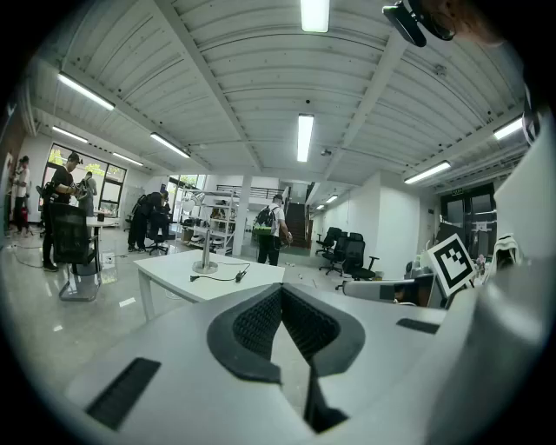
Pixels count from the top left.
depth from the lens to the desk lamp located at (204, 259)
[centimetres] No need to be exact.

66 centimeters

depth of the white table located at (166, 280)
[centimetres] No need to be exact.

44 centimeters

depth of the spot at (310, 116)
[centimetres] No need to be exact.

133 centimeters

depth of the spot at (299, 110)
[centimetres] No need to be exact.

166 centimeters

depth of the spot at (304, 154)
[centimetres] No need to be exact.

222 centimeters

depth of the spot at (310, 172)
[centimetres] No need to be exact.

380 centimeters

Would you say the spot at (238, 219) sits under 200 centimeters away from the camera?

no

